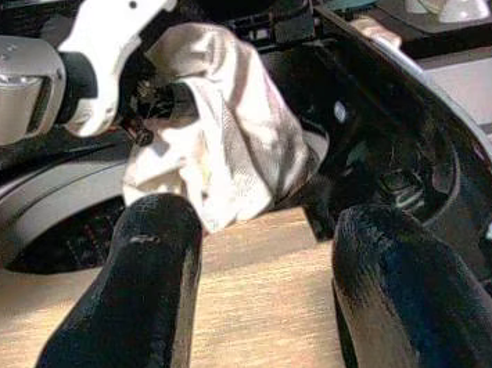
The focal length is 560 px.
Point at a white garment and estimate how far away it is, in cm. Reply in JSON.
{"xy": [239, 159], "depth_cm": 41.5}
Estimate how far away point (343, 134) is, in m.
0.49
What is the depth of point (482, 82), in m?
0.89
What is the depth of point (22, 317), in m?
0.34
